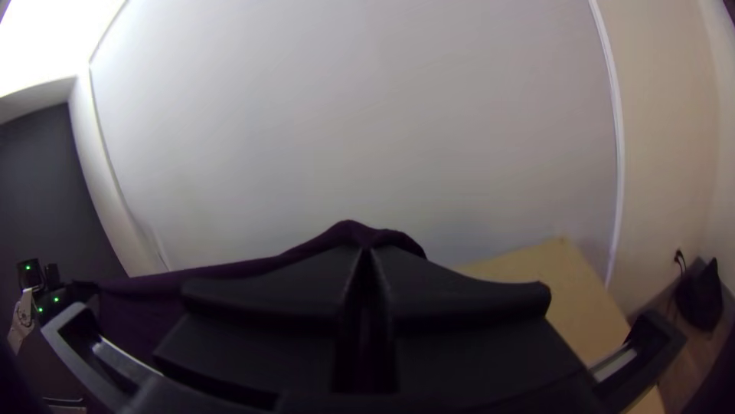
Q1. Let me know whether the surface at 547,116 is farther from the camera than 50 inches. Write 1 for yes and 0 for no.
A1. 0

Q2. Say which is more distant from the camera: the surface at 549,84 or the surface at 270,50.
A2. The surface at 270,50

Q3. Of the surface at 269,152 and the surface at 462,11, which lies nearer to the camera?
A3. The surface at 462,11

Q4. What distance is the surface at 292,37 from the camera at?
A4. 22 inches

